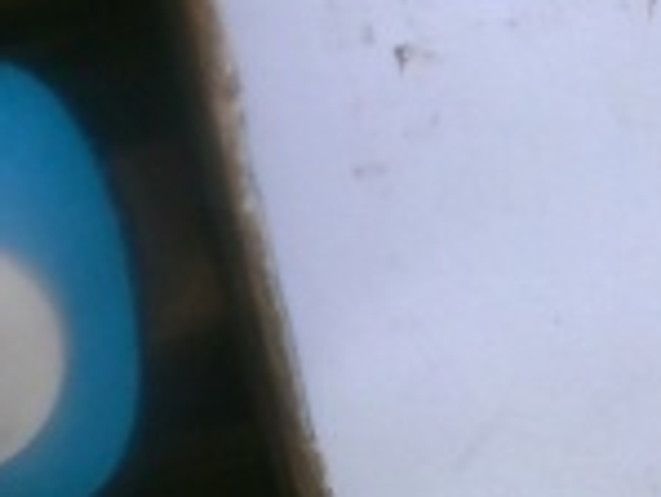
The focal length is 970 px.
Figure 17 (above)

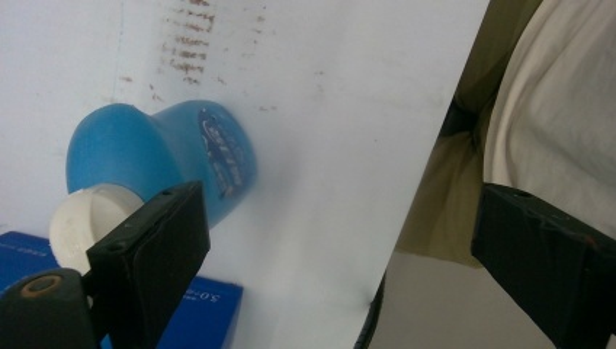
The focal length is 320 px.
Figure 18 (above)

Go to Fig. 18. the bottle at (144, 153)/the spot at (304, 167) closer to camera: The bottle at (144, 153).
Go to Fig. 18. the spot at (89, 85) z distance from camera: 28.7 cm.
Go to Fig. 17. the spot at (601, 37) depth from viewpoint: 35.0 cm.
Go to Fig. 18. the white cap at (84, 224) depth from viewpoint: 10.9 cm.
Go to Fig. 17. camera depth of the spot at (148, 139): 32.1 cm.
